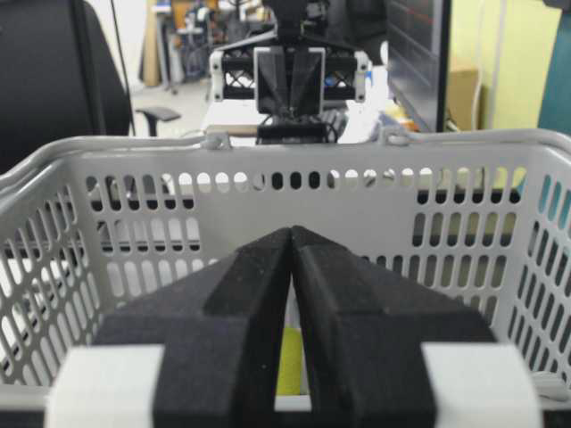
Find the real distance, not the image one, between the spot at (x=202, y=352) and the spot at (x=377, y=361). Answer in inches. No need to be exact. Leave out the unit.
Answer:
1
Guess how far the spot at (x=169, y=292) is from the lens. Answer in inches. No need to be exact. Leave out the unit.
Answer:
4
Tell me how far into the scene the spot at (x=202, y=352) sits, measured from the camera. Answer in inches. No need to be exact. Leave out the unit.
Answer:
3
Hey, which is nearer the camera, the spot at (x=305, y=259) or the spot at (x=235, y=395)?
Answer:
spot at (x=235, y=395)
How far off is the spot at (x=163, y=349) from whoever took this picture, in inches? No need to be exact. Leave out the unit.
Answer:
3
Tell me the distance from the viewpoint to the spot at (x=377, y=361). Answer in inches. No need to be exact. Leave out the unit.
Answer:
3
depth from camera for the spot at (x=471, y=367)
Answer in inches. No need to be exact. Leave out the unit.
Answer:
3
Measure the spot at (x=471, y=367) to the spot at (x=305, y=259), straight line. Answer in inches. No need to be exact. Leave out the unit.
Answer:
2
